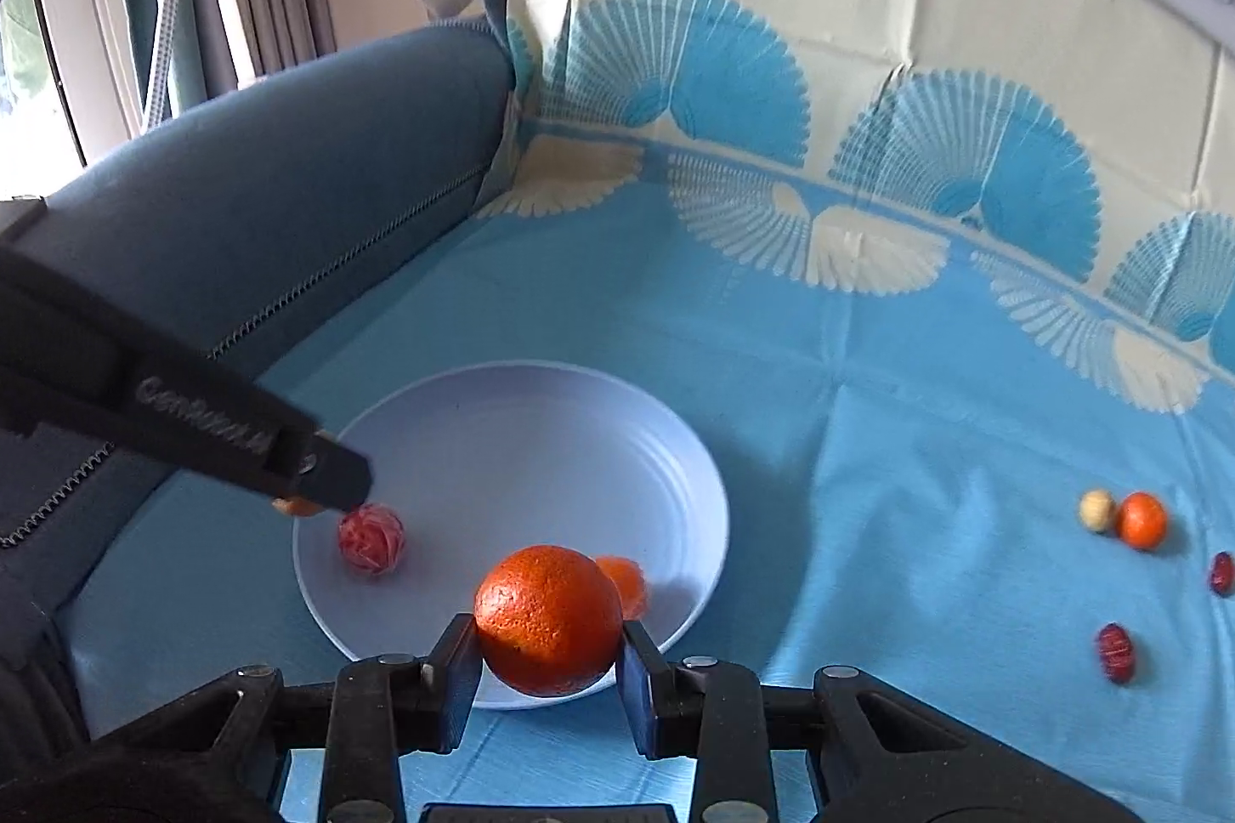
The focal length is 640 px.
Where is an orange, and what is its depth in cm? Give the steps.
Location: (546, 620)
Edge pixels: (535, 545), (563, 693)
Span in pixels = √((563 − 535)² + (693 − 545)²) = 151 px
Physical span ≈ 3.2 cm
Distance = focal length × physical span ÷ span in pixels = 640 × 3.2 ÷ 151 = 13.6 cm
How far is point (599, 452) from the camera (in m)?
0.317
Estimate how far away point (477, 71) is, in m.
0.497
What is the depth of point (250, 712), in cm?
7.7
